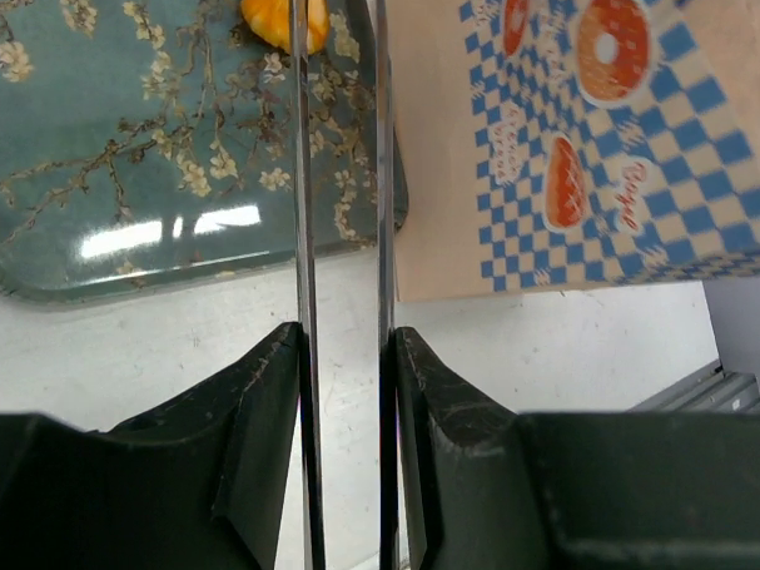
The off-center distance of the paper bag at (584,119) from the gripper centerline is 112 millimeters to the right.
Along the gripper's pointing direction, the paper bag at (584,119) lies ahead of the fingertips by 132 millimeters.
